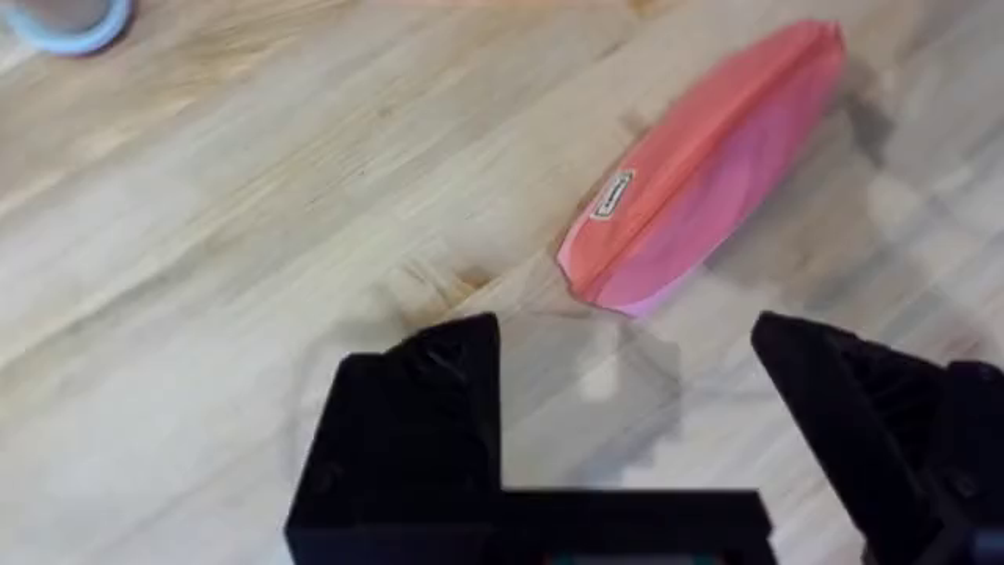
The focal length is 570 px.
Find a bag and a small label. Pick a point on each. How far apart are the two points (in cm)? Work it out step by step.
Bag: at (692, 179), depth ≈ 32.5 cm
Small label: at (622, 179), depth ≈ 37.5 cm
Difference across the image ≈ 3.1 cm
Depth difference = 37.5 - 32.5 = 5.0 cm
Distance = √(difference across the image² + depth difference²) = √(3.1² + 5.0²) = 5.9 cm
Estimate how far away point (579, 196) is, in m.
0.417
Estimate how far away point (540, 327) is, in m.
0.403
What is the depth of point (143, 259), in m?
0.391
